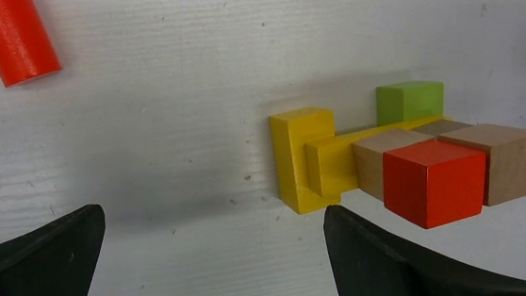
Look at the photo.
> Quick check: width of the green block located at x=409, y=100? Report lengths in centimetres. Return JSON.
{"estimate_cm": 2.0}
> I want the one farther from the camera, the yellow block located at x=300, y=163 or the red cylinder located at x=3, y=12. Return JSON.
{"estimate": "yellow block"}
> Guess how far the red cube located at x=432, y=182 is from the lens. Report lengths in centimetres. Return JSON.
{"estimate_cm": 13.2}
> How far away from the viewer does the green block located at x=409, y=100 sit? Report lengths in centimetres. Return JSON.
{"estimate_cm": 19.4}
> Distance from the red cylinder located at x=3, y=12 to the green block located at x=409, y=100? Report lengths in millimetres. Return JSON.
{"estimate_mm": 193}
